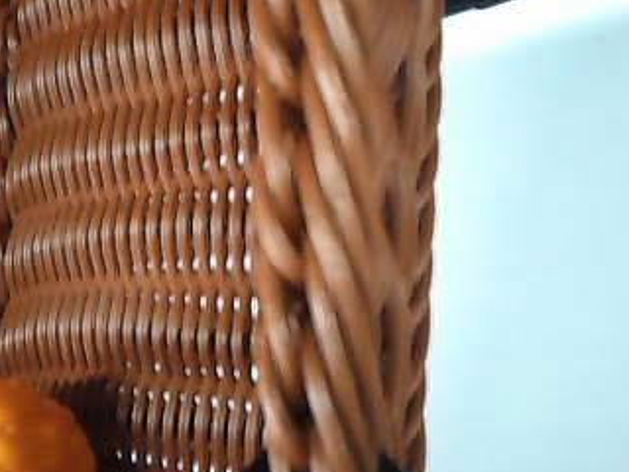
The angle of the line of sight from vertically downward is 47°.
